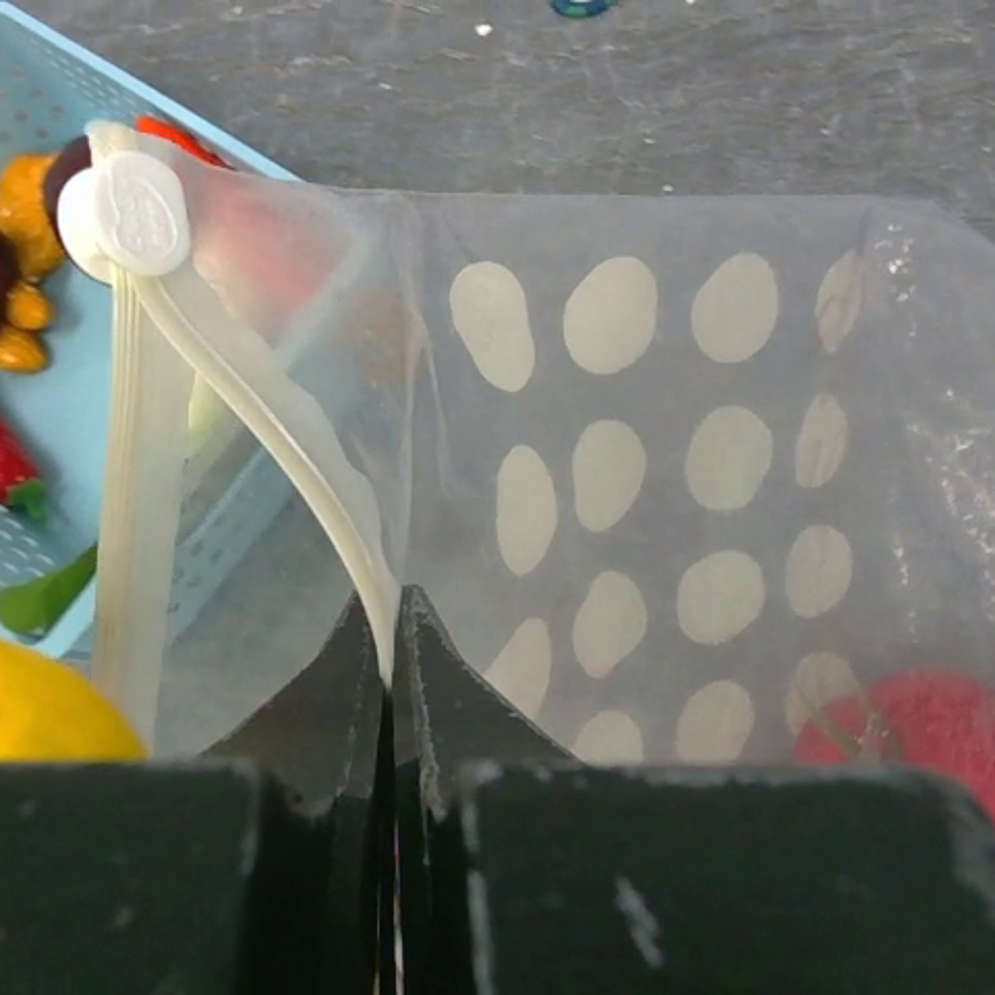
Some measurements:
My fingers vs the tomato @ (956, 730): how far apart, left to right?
right 7.6 in
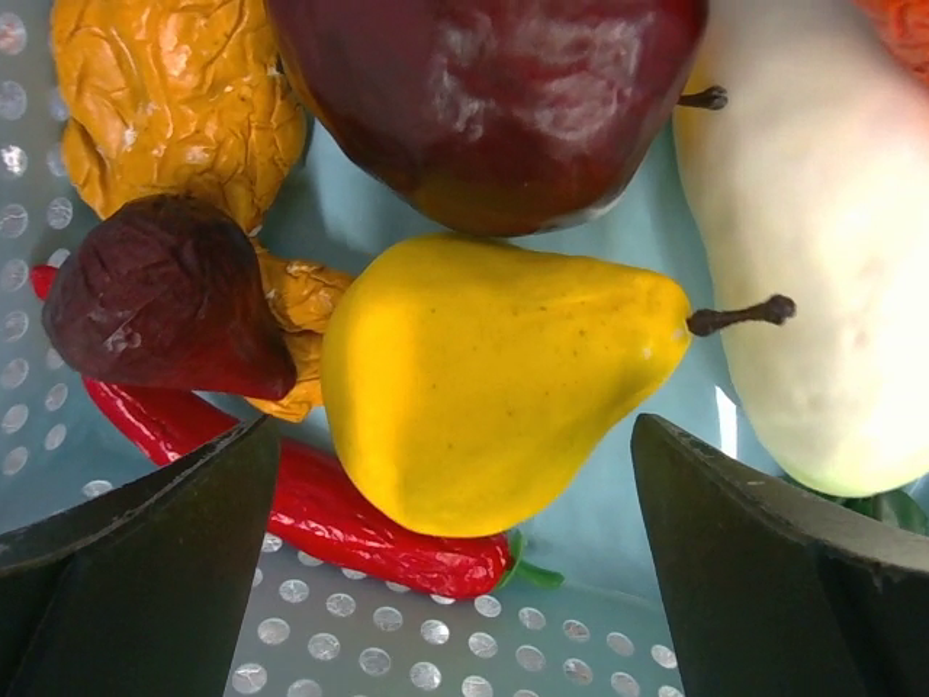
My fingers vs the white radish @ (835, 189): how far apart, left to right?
right 2.9 in
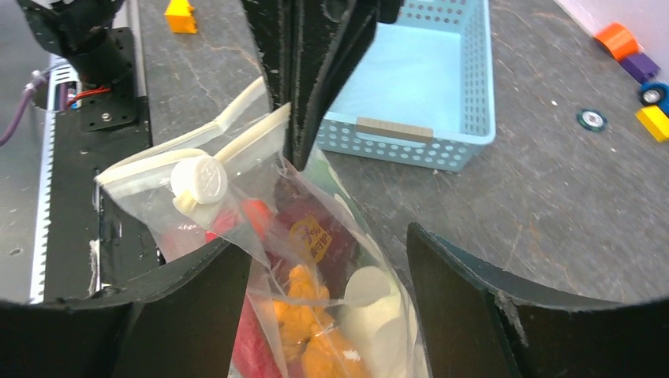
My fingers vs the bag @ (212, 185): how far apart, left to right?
left 1.4 in
